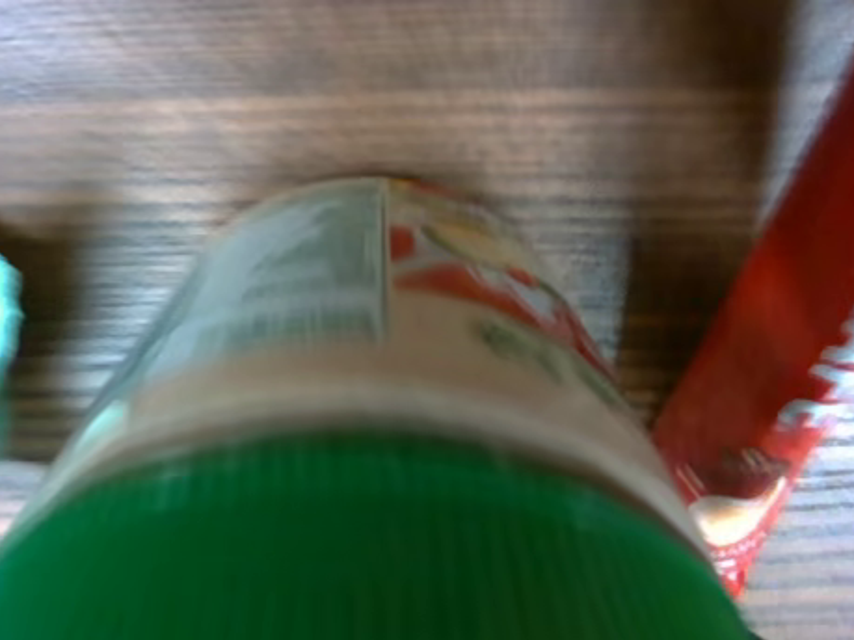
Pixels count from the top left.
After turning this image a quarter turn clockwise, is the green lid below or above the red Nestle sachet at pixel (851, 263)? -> Above
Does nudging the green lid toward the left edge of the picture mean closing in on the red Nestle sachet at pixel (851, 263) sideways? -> No
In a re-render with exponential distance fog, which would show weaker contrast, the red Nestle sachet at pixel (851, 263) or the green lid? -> The red Nestle sachet
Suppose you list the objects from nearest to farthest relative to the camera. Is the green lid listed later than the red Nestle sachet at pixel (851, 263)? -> No
